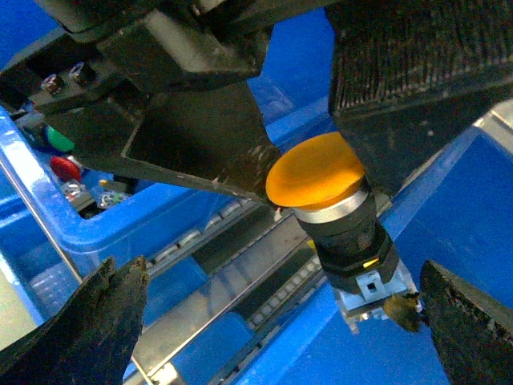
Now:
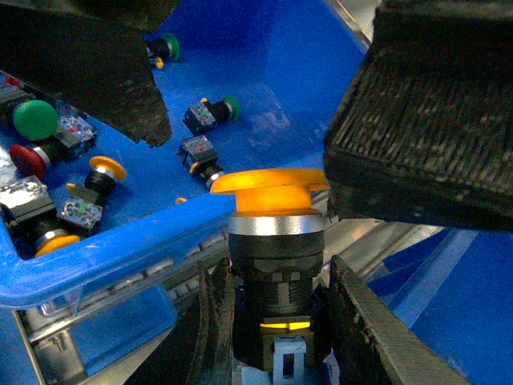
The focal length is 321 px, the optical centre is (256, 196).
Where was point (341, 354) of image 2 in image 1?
on the gripper
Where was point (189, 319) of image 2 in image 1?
on the gripper
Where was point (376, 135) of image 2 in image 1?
moved
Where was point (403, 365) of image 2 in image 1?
on the gripper
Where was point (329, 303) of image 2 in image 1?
on the gripper
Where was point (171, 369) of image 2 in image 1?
on the gripper
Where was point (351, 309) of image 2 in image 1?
on the gripper
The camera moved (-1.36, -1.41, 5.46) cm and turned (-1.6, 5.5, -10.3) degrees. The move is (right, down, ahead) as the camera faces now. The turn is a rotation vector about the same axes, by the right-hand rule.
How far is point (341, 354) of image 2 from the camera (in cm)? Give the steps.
Match in image 1: it moves with the camera, so can't triangulate
Estimated depth: about 8.6 cm
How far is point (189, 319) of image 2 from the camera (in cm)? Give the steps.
Match in image 1: it moves with the camera, so can't triangulate
Estimated depth: about 7.3 cm
